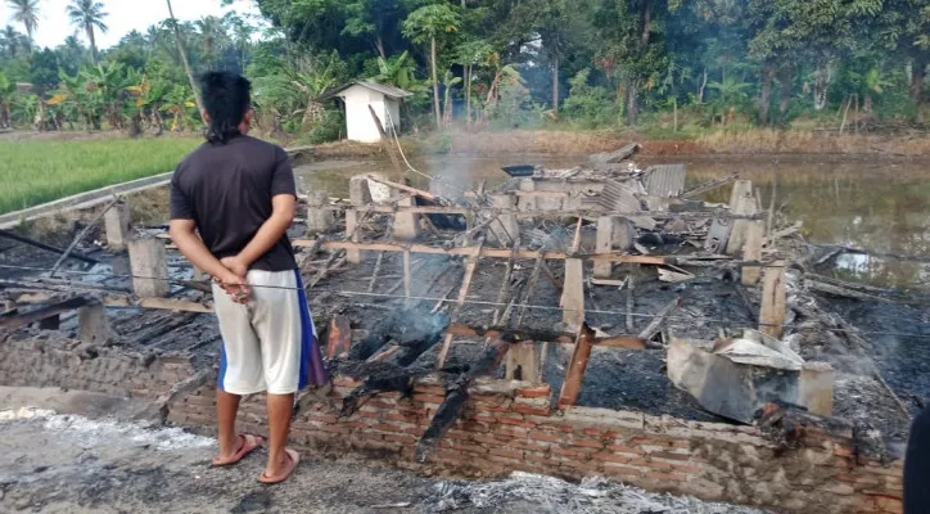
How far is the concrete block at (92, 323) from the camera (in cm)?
575.8
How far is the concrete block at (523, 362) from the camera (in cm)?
414.5
